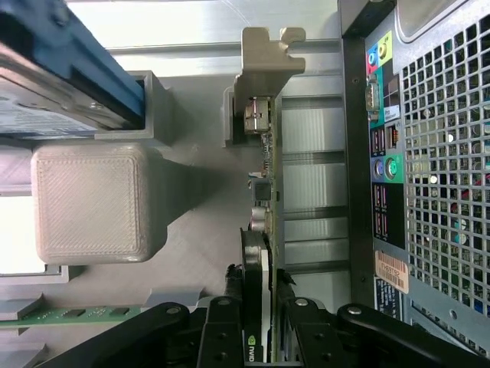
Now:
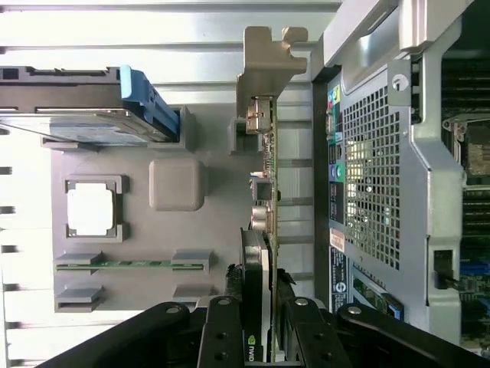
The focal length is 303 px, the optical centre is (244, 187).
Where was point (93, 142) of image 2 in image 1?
[14, 135]
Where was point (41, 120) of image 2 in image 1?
out of view
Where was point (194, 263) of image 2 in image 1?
hidden
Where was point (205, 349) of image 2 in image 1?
on the gripper
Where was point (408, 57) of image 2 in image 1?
out of view
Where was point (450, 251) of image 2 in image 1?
out of view
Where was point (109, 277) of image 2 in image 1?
[55, 333]
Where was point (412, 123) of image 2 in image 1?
out of view
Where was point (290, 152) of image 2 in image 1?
[311, 143]
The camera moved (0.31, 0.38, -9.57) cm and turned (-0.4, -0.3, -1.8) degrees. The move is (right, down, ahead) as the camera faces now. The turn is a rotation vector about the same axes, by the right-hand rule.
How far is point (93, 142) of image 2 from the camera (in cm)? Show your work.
Match in image 1: (14, 135)
Lens distortion: small
With the camera's turn undone = (14, 135) rotated by (0.4, 0.3, 1.8) degrees = (18, 126)
Disparity in x = 18 - 93 = -75 px
Pixels from centre = 18 - 244 = -226 px
Depth = (focal length * move right - pixels from centre * move ahead) / disparity = (303 * 0.31 - (-226) * (-9.57)) / (-75) = (93.93 - 2162.82) / (-75) = -2068.89 / (-75) = 27.6 cm
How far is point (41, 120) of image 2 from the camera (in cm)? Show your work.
Match in image 1: out of view, so can't triangulate
Depth by eye ~ 17.0 cm
